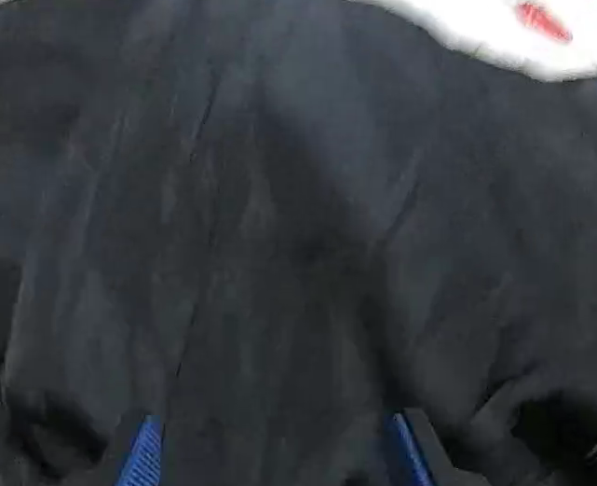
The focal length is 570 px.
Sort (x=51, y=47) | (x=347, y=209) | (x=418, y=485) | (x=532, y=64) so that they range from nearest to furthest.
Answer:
(x=418, y=485)
(x=347, y=209)
(x=51, y=47)
(x=532, y=64)

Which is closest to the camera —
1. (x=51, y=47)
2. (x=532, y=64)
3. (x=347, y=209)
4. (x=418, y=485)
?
(x=418, y=485)

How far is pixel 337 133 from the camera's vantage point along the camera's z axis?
18.0 cm

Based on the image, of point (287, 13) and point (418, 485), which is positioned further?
point (287, 13)

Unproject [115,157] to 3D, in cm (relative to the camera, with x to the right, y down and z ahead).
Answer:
(-5.6, -2.7, 16.9)

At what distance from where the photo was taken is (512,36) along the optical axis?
50.2 cm

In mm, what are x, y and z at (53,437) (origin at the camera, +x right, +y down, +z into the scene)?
(-67, 53, 141)

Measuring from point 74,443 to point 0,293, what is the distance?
5.0 centimetres

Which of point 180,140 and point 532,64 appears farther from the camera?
point 532,64

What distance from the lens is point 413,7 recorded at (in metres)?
0.461

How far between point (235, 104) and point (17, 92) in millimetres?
80

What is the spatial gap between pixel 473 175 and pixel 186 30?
114 millimetres

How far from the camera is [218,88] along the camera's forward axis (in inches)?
7.29

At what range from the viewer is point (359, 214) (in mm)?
167

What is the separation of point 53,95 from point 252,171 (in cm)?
7.7

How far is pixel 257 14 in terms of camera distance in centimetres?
20.5

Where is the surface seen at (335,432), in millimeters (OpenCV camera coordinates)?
(10, 50, 147)

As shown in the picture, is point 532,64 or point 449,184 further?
point 532,64

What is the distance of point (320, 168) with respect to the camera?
173mm

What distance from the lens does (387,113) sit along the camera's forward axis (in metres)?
0.192

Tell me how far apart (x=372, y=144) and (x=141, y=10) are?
0.105m

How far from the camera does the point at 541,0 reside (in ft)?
1.996

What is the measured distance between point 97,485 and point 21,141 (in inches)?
5.29
